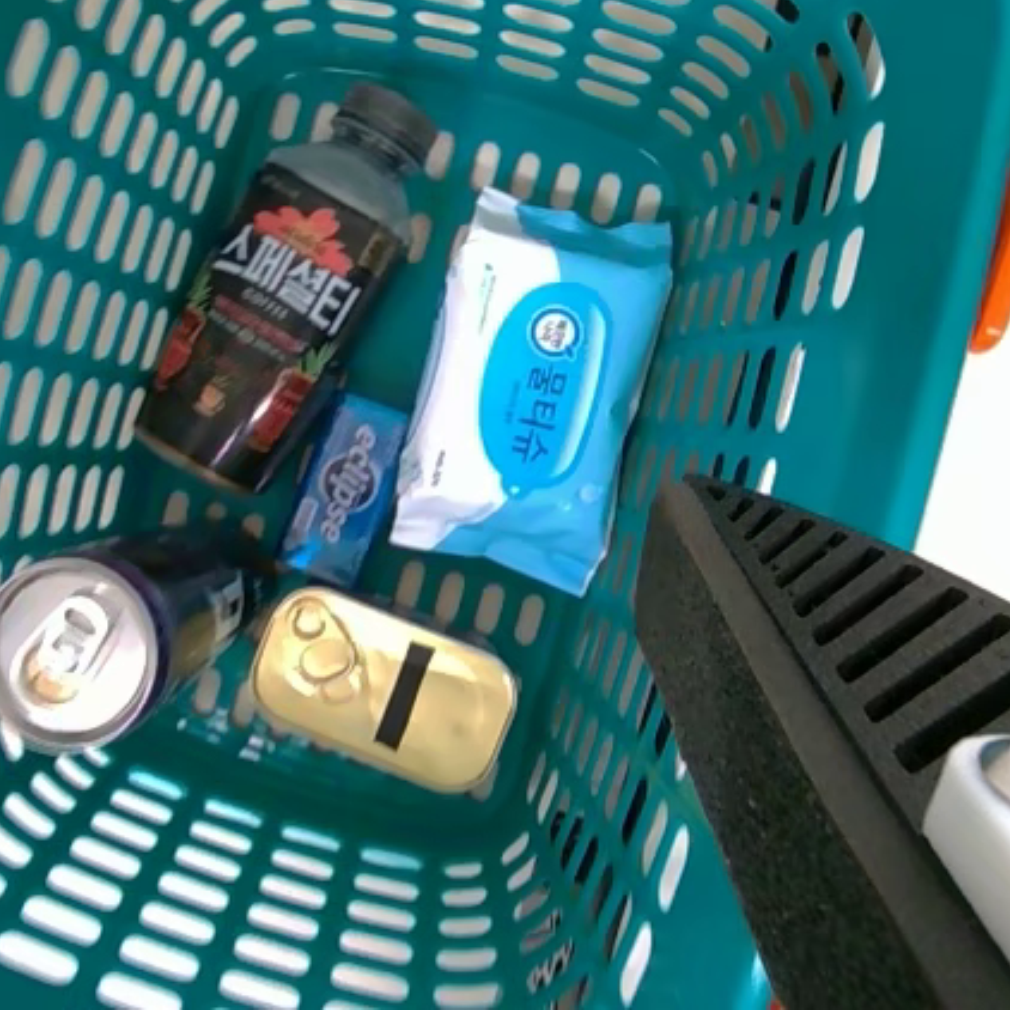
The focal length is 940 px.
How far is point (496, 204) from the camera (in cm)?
37.7
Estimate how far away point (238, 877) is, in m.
0.34
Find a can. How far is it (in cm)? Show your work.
Pixel: (111, 625)
Edge pixels: (57, 556), (171, 695)
Size in pixels = sqrt((171 - 57)^2 + (695 - 556)^2) = 180 px
Physical size ≈ 5.1 cm
Distance from the camera = focal length * physical size / size in pixels = 940 * 5.1 / 180 = 26.6 cm
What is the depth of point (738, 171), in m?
0.33
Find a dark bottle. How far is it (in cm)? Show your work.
Pixel: (281, 297)
Edge pixels: (194, 465), (390, 92)
Size in pixels = sqrt((390 - 194)^2 + (465 - 92)^2) = 421 px
Physical size ≈ 15.9 cm
Distance from the camera = focal length * physical size / size in pixels = 940 * 15.9 / 421 = 35.5 cm
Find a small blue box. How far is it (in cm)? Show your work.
Pixel: (350, 482)
Edge pixels: (305, 476), (389, 504)
Size in pixels = sqrt((389 - 305)^2 + (504 - 476)^2) = 89 px
Physical size ≈ 3.6 cm
Distance from the camera = focal length * physical size / size in pixels = 940 * 3.6 / 89 = 38.0 cm
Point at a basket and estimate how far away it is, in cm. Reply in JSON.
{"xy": [769, 53], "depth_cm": 29.5}
